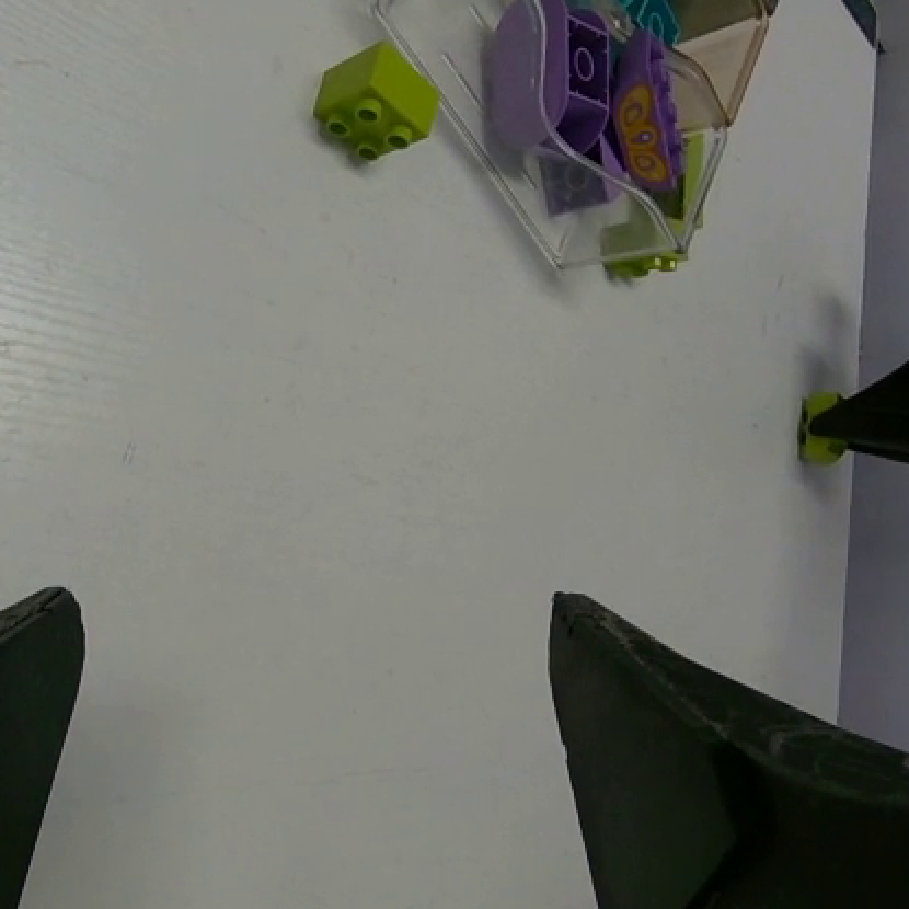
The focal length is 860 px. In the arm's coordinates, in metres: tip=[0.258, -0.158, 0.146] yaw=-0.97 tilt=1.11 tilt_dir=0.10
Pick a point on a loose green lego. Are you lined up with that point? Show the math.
Loose green lego: at (375, 95)
Spot straight below the gripper: (3, 580)
Error right in the image: about 0.113 m
Error up in the image: about 0.166 m
Image right, in the arm's axes = (cos(yaw), sin(yaw)) = (cos(-0.97), sin(-0.97)) = (0.565, -0.825)
Image up, in the arm's axes = (-sin(yaw), cos(yaw)) = (0.825, 0.565)
Move = error right * image right + error up * image up = 0.113 * (0.565, -0.825) + 0.166 * (0.825, 0.565) = (0.201, 0.001) m
Target = tip + move = (0.258, -0.158) + (0.201, 0.001) = (0.459, -0.157) m
Distance to move = sqrt(0.201^2 + 0.001^2) = 0.201 m
Lined up (within 0.02 m)? 0.201 >= 0.02, so no
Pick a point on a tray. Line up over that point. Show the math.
Tray: at (535, 211)
Spot straight below the gripper: (3, 580)
Error right in the image: about 0.245 m
Error up in the image: about 0.166 m
Image right, in the arm's axes = (cos(yaw), sin(yaw)) = (cos(-0.97), sin(-0.97)) = (0.565, -0.825)
Image up, in the arm's axes = (-sin(yaw), cos(yaw)) = (0.825, 0.565)
Move = error right * image right + error up * image up = 0.245 * (0.565, -0.825) + 0.166 * (0.825, 0.565) = (0.275, -0.108) m
Target = tip + move = (0.258, -0.158) + (0.275, -0.108) = (0.533, -0.266) m
Distance to move = sqrt(0.275^2 + (-0.108)^2) = 0.295 m
Lined up already (within 0.02 m)? 0.295 >= 0.02, so no
